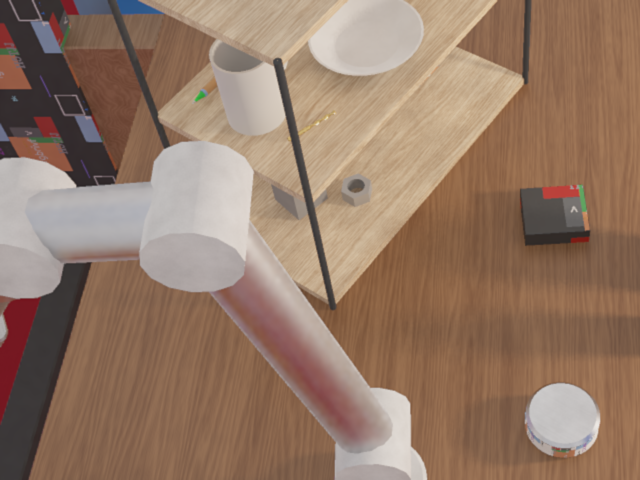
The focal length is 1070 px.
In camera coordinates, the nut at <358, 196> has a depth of 1.48 meters.
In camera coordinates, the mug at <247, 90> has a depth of 1.23 meters.
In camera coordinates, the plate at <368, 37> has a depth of 1.36 meters.
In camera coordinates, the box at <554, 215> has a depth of 1.42 meters.
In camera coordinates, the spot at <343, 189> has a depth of 1.49 meters.
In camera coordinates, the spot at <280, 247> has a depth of 1.47 meters.
